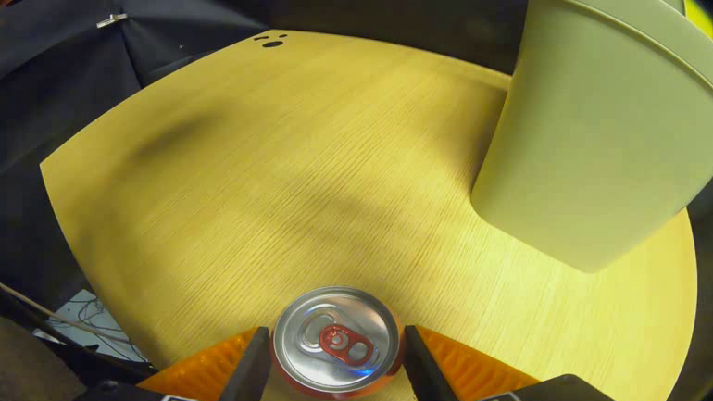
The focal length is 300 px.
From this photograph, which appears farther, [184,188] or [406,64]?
[406,64]

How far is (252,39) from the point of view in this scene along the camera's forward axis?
618 millimetres

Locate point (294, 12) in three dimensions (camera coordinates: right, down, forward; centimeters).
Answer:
(-13.8, -52.2, 58.0)

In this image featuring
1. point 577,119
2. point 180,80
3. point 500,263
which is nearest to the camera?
point 577,119

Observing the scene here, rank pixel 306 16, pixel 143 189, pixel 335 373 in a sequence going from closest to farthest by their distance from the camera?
pixel 335 373
pixel 143 189
pixel 306 16

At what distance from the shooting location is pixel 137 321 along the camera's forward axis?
17.2 centimetres

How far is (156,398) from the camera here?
0.06 m

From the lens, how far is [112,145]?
333 millimetres

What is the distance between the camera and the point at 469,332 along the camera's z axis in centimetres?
18.3

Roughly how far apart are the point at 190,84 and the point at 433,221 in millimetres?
499

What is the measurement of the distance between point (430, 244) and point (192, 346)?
8.09 inches

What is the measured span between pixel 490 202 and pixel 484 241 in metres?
0.04

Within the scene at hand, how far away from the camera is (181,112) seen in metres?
0.38

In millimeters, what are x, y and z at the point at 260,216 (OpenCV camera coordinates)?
(-84, 15, 251)

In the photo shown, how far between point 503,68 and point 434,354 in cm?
58.5

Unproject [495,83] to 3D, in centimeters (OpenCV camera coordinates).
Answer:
(25.3, -23.8, 45.7)

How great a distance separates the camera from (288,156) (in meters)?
0.31

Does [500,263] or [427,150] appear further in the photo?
[427,150]

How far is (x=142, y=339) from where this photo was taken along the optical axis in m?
0.16

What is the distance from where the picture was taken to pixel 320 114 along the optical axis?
14.32 inches

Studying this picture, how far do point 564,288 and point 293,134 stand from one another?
332 millimetres

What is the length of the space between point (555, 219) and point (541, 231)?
0.02 m

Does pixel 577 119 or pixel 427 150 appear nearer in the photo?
pixel 577 119
